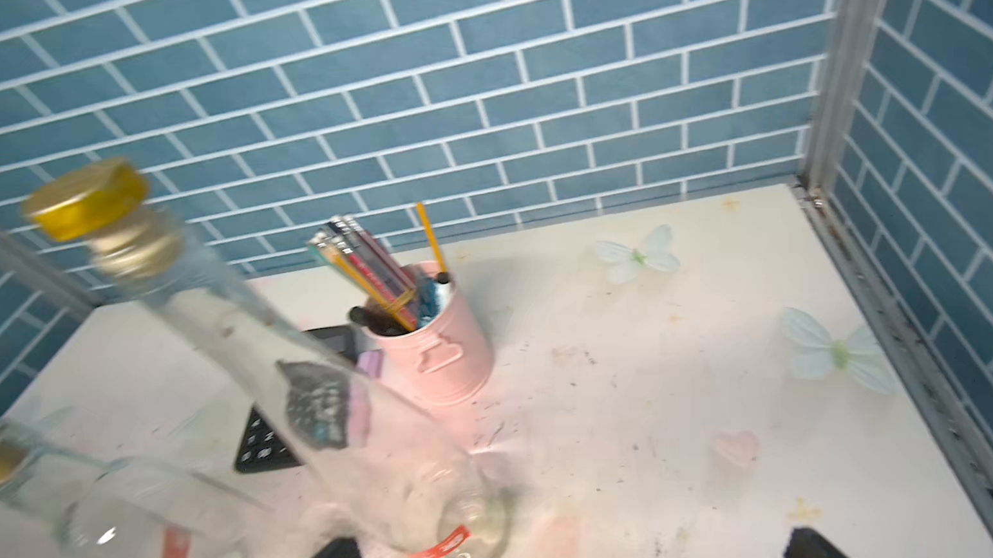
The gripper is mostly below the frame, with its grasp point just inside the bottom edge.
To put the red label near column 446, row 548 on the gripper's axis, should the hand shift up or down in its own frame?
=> Down
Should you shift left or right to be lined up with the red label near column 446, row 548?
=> Left
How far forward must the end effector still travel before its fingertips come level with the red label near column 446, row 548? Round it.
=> 0.14 m
